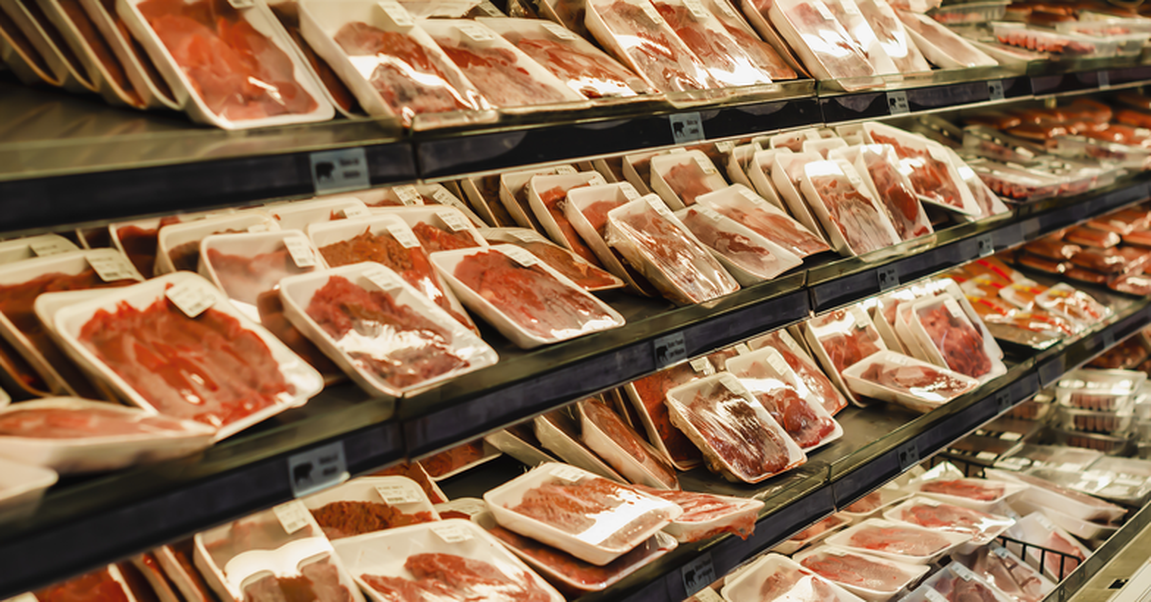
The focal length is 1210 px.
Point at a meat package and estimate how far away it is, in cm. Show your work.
Location: (185, 353)
Edge pixels: (59, 312), (314, 394)
Size in the image = √((314 - 59)² + (394 - 312)²) = 268 px
Real size ≈ 20.9 cm
Distance = focal length × real size / size in the image = 1210 × 20.9 / 268 = 94.4 cm
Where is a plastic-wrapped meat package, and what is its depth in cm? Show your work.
Location: (570, 57)
Edge pixels: (480, 19), (646, 93)
Size in the image = √((646 - 480)² + (93 - 19)²) = 182 px
Real size ≈ 19.1 cm
Distance = focal length × real size / size in the image = 1210 × 19.1 / 182 = 127.0 cm
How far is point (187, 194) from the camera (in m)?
0.836
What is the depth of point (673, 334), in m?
1.167
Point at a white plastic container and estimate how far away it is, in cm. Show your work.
Location: (200, 297)
Edge pixels: (59, 312), (320, 382)
Size in the image = √((320 - 59)² + (382 - 312)²) = 270 px
Real size ≈ 21.5 cm
Distance = focal length × real size / size in the image = 1210 × 21.5 / 270 = 96.4 cm
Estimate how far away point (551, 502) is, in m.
1.194
